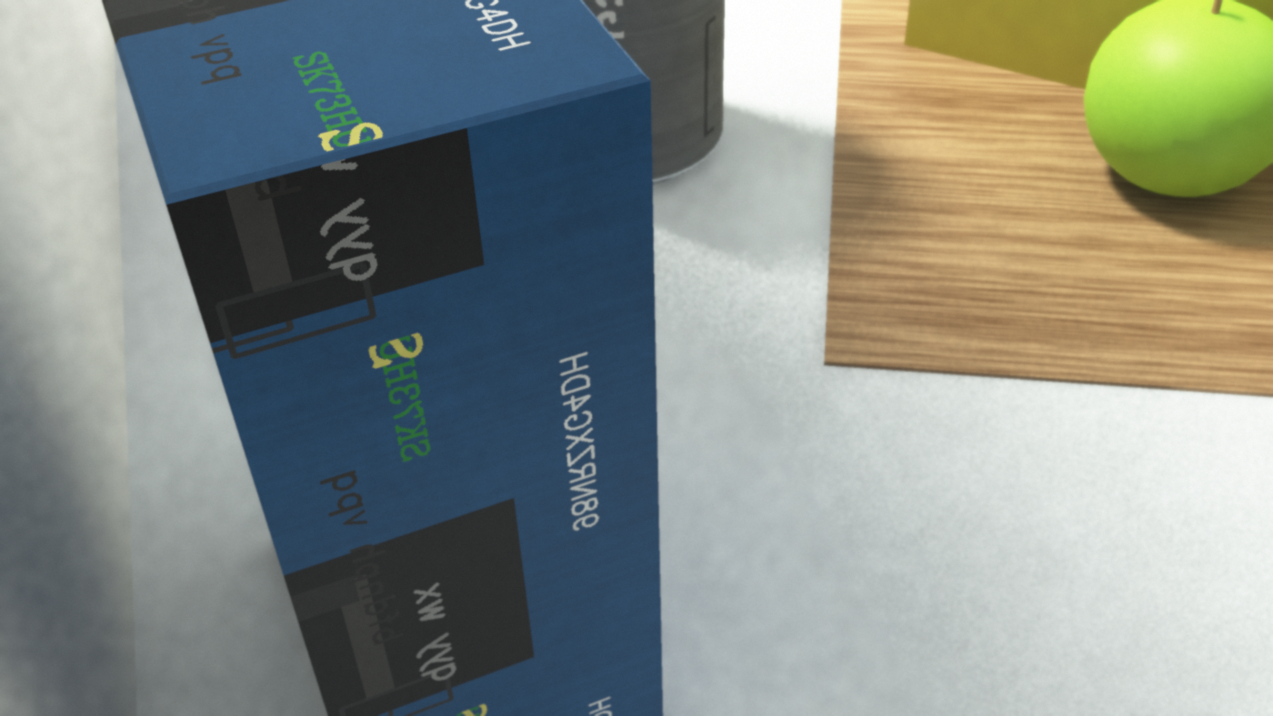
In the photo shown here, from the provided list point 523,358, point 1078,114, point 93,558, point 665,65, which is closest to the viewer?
point 523,358

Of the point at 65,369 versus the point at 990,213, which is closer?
the point at 65,369

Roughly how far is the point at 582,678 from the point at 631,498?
4.5 cm

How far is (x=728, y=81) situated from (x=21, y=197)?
0.253 meters

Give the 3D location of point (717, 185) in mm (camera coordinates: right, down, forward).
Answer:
(26, -54, 434)

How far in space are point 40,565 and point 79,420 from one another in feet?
0.216

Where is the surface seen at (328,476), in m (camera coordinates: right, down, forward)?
(-0.043, 0.017, 0.194)

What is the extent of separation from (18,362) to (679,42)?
21.1cm

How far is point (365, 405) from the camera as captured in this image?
188 millimetres

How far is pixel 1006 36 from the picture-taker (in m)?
0.470

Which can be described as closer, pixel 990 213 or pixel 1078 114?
pixel 990 213

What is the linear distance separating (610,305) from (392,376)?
0.032 meters

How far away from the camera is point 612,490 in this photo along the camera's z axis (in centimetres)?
22.1

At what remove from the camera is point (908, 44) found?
490 millimetres

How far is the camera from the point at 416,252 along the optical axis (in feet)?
0.575

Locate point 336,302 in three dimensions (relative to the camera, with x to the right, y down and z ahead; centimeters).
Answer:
(-3.8, -0.7, 17.5)

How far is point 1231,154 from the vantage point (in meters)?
0.390

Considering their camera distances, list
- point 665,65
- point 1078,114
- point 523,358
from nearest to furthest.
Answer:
point 523,358
point 665,65
point 1078,114

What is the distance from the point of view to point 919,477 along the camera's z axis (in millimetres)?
343

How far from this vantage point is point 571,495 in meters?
0.218

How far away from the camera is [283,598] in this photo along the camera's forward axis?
32.0 centimetres

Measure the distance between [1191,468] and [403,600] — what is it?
0.215m

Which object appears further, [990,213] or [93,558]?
[990,213]
